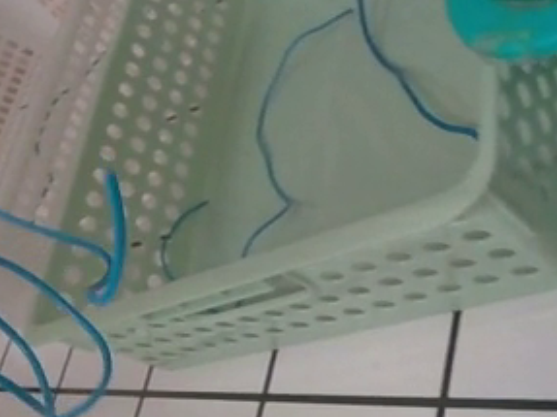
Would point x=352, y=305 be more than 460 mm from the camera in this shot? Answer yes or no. No
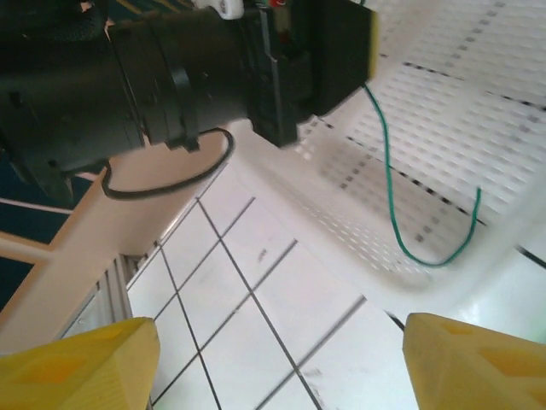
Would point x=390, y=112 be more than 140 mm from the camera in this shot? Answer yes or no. Yes
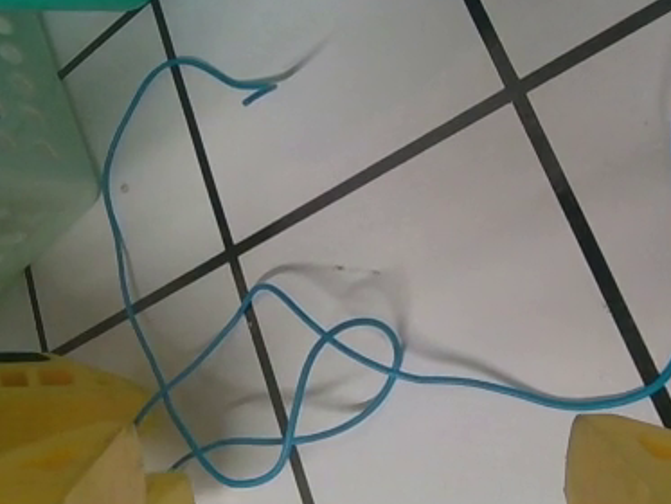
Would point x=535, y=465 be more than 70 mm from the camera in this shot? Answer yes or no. Yes
